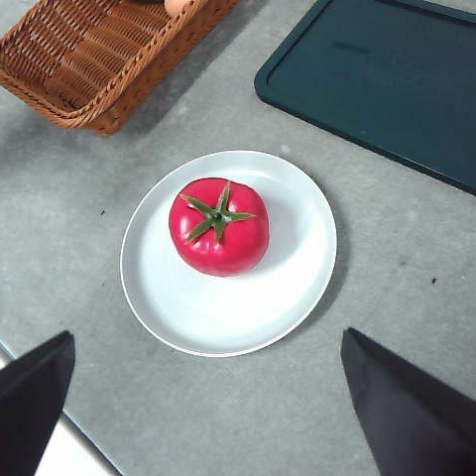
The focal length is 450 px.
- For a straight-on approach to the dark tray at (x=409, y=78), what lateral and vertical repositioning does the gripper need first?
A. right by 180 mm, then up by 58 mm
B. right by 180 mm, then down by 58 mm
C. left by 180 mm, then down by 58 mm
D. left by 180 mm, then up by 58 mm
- A.
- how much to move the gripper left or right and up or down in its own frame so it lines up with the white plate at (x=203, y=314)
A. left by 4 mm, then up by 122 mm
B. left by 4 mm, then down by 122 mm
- B.
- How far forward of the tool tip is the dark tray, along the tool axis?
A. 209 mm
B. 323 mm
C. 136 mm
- B.
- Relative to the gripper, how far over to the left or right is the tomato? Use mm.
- Right by 7 mm
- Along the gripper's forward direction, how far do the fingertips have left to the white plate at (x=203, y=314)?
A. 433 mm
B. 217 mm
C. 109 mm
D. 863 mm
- B.
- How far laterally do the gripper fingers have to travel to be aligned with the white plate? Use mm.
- Left by 4 mm
